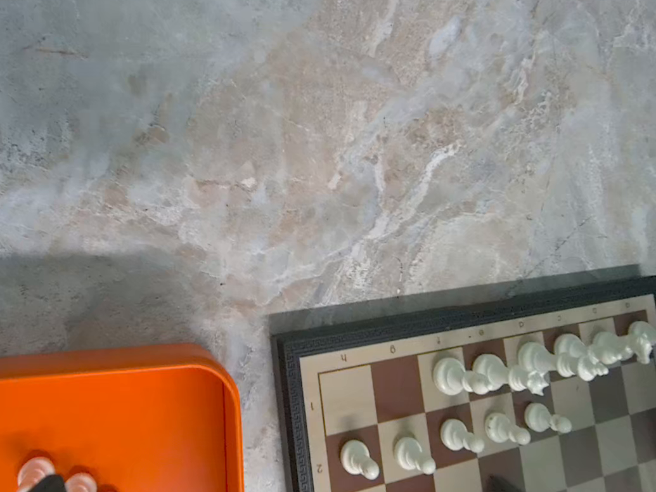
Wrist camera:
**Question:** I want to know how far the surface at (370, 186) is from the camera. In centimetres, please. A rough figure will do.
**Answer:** Approximately 28 centimetres.

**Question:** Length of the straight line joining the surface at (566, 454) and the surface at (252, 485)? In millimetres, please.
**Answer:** My estimate is 202 millimetres.

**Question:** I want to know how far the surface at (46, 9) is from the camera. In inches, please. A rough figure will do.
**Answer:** The camera is 8 inches from the surface at (46, 9).

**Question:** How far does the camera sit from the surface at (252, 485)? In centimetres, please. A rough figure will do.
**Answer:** Estimated at 23 centimetres.

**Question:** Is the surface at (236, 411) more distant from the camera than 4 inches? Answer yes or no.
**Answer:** yes

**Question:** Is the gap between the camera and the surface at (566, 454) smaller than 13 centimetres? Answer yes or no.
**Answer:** no

